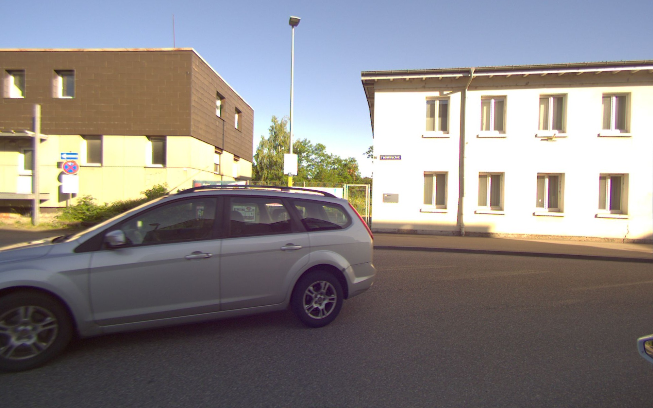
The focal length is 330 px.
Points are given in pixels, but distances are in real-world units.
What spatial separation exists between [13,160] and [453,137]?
19.5 meters

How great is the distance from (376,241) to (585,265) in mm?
7118

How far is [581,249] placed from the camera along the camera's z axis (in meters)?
10.1

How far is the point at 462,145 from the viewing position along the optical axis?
13818mm

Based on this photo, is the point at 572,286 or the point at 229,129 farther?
the point at 229,129

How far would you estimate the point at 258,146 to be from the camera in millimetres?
49708

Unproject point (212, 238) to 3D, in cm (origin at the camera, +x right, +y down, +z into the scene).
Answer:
(-116, 31, 334)

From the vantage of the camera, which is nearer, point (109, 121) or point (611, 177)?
point (611, 177)

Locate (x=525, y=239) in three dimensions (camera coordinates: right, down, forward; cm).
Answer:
(715, 116, 1216)

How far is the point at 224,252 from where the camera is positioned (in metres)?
3.33

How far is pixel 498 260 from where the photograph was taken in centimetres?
838

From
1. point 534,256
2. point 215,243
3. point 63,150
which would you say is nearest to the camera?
point 215,243

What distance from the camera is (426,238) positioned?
11.8 m

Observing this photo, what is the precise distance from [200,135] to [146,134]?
228 cm

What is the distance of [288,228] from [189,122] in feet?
42.5

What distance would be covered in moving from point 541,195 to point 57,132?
69.2 feet

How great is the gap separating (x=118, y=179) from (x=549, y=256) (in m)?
16.7

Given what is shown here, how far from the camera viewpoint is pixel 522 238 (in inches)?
495

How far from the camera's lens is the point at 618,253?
31.1ft

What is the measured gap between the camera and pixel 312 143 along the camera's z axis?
4787cm

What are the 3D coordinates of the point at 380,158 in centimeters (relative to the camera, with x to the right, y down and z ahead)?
(219, -200, 1439)

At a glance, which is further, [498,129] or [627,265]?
[498,129]

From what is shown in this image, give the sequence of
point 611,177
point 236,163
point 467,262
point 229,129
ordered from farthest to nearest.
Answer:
point 236,163, point 229,129, point 611,177, point 467,262
